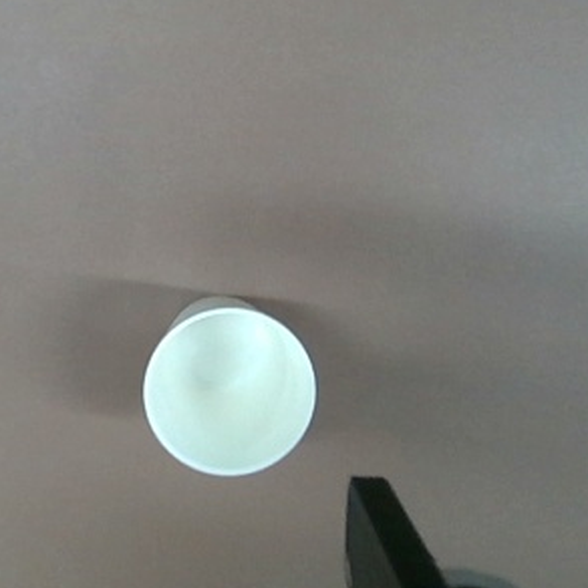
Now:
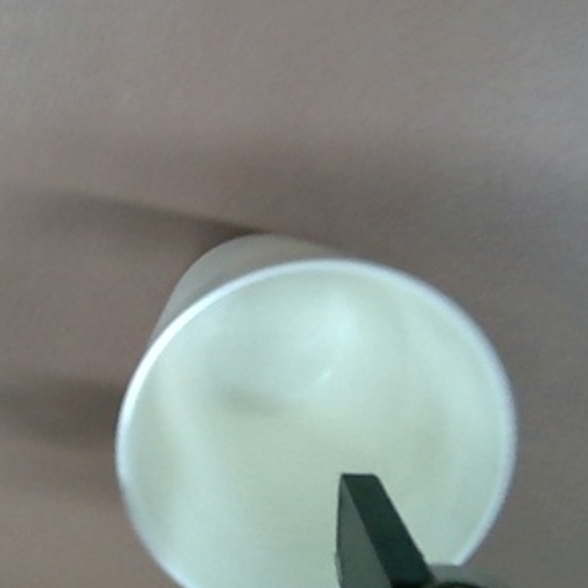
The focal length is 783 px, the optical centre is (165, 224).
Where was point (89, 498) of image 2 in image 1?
[129, 447]
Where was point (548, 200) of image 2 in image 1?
[366, 270]
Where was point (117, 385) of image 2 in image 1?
[142, 382]
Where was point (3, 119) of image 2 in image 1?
[75, 244]
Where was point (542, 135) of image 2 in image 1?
[359, 237]
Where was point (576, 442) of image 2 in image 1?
[398, 402]
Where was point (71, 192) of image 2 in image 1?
[112, 279]
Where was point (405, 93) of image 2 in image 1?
[284, 219]
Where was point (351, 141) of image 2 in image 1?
[258, 245]
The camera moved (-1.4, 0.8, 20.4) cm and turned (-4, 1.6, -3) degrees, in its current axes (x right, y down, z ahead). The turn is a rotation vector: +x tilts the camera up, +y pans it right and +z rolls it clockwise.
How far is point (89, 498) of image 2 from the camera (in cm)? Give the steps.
Match in image 1: (129, 447)
Lens distortion: small
Corrected for the turn = (129, 447) rotated by (4, -1.6, 3) degrees = (98, 387)
Parallax in y = 387 − 498 = -111 px
Pixels from centre = 387 − 224 = 163 px
Depth = (focal length × move down − pixels from centre × move ahead) / parallax = (783 × 0.8 − 163 × 20.4) / (-111) = (626.4 − 3325.2) / (-111) = -2698.8 / (-111) = 24.3 cm
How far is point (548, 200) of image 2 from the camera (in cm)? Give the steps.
Match in image 1: (366, 270)
Lens distortion: small
Corrected for the turn = (366, 270) rotated by (4, -1.6, 3) degrees = (341, 225)
Parallax in x = 341 − 548 = -207 px
Pixels from centre = 341 − 165 = 176 px
Depth = (focal length × move right − pixels from centre × move ahead) / parallax = (783 × (-1.4) − 176 × 20.4) / (-207) = (-1096.2 − 3590.4) / (-207) = -4686.6 / (-207) = 22.6 cm
